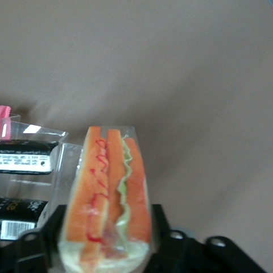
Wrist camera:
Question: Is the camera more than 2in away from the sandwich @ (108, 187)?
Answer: Yes

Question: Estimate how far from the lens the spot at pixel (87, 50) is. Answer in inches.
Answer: Roughly 13.4in

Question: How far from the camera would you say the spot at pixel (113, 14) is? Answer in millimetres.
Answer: Roughly 339mm

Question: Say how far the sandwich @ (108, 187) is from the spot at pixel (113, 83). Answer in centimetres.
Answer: Roughly 24.3cm

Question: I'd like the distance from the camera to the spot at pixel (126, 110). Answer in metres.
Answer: Roughly 0.361m

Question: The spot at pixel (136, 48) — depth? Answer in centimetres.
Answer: Roughly 35.0cm

